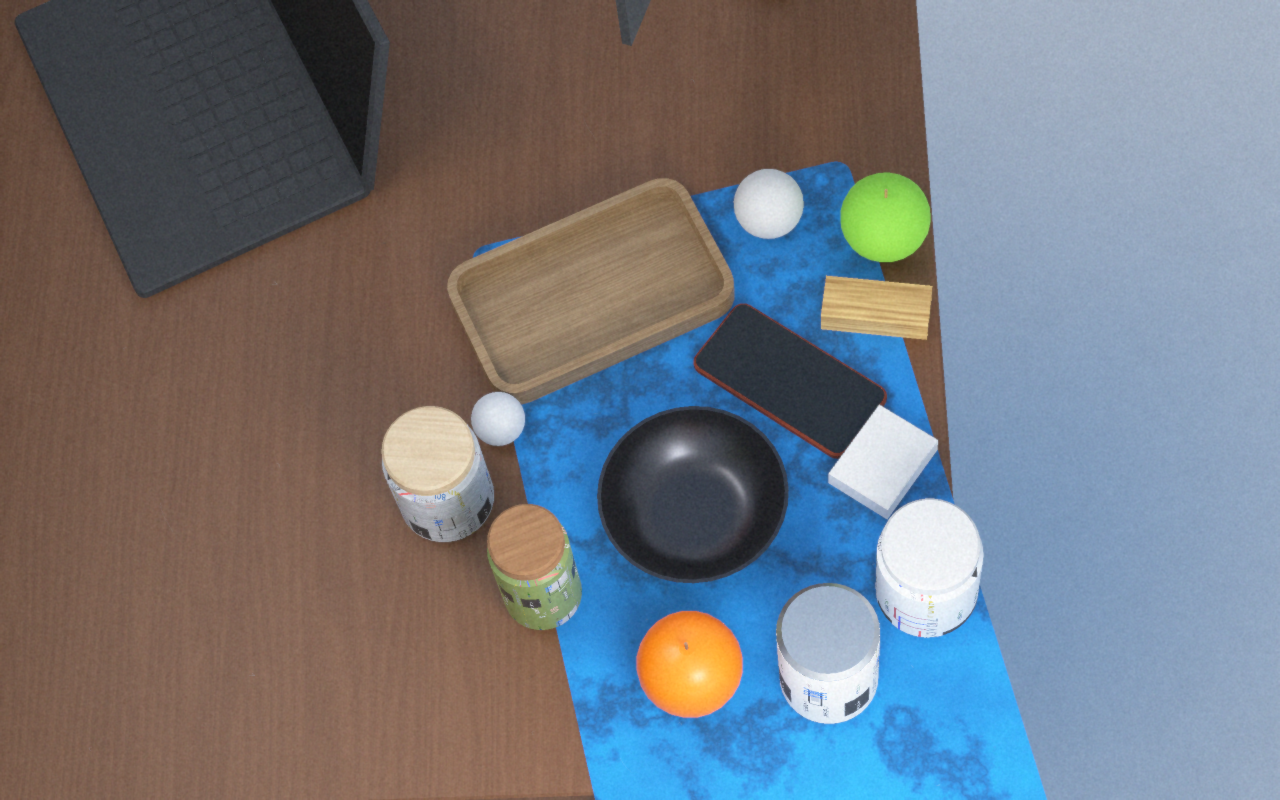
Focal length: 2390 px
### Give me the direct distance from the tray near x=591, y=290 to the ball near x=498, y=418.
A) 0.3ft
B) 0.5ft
B

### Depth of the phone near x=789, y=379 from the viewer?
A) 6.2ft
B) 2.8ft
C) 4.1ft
A

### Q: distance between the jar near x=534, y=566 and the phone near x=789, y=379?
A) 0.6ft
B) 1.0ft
B

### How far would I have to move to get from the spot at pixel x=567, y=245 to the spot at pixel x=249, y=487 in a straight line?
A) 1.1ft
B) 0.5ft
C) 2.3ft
A

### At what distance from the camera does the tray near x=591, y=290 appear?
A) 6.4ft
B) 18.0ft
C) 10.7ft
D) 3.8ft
A

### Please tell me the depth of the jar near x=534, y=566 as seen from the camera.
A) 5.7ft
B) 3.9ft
A

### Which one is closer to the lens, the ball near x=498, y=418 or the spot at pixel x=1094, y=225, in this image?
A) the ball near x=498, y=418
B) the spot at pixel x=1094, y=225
A

